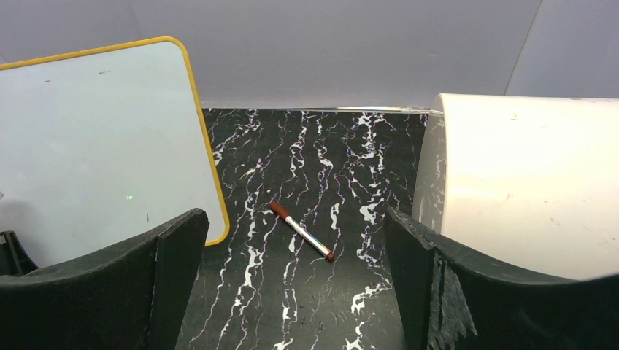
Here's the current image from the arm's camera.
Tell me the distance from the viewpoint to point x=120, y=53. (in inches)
roughly 14.9 in
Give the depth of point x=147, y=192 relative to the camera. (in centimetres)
roughly 41.0 cm
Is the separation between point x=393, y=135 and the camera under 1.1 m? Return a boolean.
true
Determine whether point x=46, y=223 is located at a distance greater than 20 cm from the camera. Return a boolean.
true
